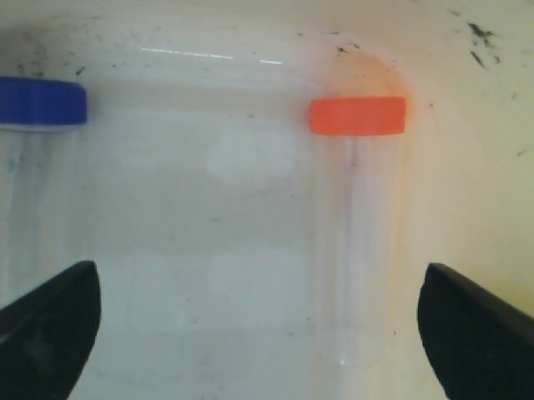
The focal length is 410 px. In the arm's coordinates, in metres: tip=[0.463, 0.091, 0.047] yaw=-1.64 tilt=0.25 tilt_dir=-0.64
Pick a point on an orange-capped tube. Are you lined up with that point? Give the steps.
Orange-capped tube: pixel (356, 114)
Going straight down, the gripper lands at: (246, 242)
Offset right in the image ≈ 0.038 m
Offset up in the image ≈ 0.053 m
Image right, in the arm's axes = (cos(yaw), sin(yaw)) = (cos(-1.64), sin(-1.64)) = (-0.069, -0.998)
Image up, in the arm's axes = (-sin(yaw), cos(yaw)) = (0.998, -0.069)
Move = offset right × image right + offset up × image up = 0.038 × (-0.069, -0.998) + 0.053 × (0.998, -0.069) = (0.050, -0.042) m
Goal = tip + move = (0.463, 0.091) + (0.050, -0.042) = (0.513, 0.049) m
Distance to move = √(0.050² + (-0.042)²) = 0.065 m
Lined up (within 0.02 m)? 0.065 ≥ 0.02, so no
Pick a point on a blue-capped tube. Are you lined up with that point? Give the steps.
Blue-capped tube: pixel (42, 103)
Going straight down, the gripper lands at: (246, 242)
Offset right in the image ≈ -0.068 m
Offset up in the image ≈ 0.053 m
Image right, in the arm's axes = (cos(yaw), sin(yaw)) = (cos(-1.64), sin(-1.64)) = (-0.069, -0.998)
Image up, in the arm's axes = (-sin(yaw), cos(yaw)) = (0.998, -0.069)
Move = offset right × image right + offset up × image up = -0.068 × (-0.069, -0.998) + 0.053 × (0.998, -0.069) = (0.058, 0.064) m
Goal = tip + move = (0.463, 0.091) + (0.058, 0.064) = (0.521, 0.155) m
Distance to move = √(0.058² + 0.064²) = 0.086 m
Lined up (within 0.02 m)? 0.086 ≥ 0.02, so no
